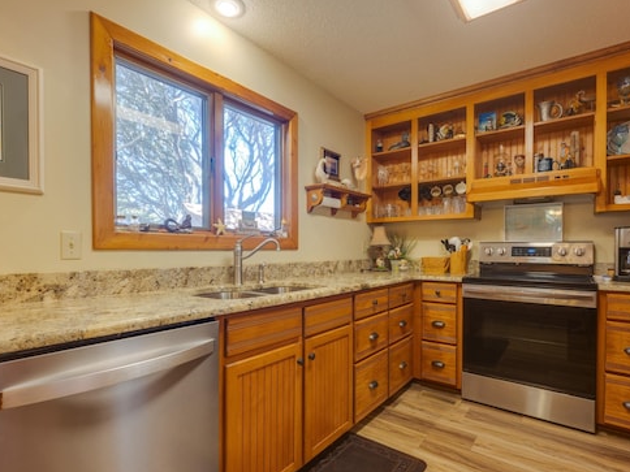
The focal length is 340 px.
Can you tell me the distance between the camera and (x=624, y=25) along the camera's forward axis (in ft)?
6.64

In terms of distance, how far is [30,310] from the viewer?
1.11m

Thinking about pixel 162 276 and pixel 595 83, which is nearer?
pixel 162 276

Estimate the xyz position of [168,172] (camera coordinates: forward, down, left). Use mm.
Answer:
(1812, -335, 784)

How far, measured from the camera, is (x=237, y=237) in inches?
80.1

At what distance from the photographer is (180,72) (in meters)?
1.80

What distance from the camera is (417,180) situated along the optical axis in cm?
306

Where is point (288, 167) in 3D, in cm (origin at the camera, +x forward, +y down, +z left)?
(246, -49, 20)

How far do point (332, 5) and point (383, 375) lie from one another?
7.24 feet

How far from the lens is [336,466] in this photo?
1653 millimetres

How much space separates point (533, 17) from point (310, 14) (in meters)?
1.24

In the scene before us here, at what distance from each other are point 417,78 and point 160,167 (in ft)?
6.56

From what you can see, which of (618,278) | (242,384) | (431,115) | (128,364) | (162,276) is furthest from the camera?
(431,115)

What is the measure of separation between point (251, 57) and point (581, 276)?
8.75 ft

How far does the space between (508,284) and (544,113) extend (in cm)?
136

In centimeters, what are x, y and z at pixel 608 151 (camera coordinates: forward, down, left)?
(240, -59, -206)

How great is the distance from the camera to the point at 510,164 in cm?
282

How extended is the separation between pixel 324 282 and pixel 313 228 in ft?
2.07

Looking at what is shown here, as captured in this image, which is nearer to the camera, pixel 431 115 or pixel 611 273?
pixel 611 273

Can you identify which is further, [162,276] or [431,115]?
[431,115]

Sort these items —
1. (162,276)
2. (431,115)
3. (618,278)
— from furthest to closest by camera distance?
(431,115)
(618,278)
(162,276)

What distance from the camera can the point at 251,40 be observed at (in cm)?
217

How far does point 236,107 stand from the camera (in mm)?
2169
